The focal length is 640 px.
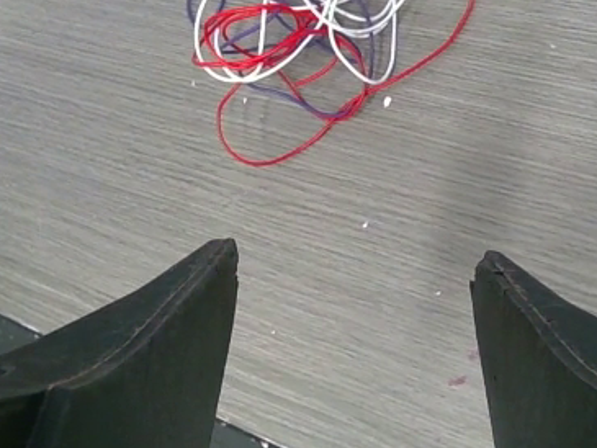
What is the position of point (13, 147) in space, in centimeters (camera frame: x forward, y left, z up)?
(42.0, 17.8, 4.9)

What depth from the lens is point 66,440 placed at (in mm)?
70

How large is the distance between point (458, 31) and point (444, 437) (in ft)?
0.639

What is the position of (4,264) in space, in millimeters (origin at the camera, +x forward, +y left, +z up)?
(429, 186, -25)

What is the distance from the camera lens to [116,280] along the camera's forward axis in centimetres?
39.0

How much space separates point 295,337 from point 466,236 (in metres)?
0.106

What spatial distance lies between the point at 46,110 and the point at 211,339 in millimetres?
323

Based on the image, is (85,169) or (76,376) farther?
(85,169)

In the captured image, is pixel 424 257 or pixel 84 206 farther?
pixel 84 206

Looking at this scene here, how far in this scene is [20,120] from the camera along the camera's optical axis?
41.7cm

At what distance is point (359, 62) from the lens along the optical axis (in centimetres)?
31.5

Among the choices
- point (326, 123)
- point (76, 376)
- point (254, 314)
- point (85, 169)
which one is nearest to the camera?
point (76, 376)

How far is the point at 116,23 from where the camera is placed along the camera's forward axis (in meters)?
0.381

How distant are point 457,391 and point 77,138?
263mm

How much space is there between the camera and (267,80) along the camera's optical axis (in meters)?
0.340

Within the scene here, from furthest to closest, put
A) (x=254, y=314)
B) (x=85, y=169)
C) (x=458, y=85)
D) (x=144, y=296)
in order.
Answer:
(x=85, y=169), (x=254, y=314), (x=458, y=85), (x=144, y=296)

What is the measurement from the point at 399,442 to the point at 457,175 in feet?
0.441

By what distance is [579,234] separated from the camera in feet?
0.906

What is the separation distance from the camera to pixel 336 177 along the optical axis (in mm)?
326

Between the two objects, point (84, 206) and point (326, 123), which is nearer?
point (326, 123)

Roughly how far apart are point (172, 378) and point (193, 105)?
0.898 ft

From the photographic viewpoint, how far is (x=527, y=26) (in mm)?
280

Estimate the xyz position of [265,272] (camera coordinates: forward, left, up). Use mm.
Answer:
(346, 17, -25)
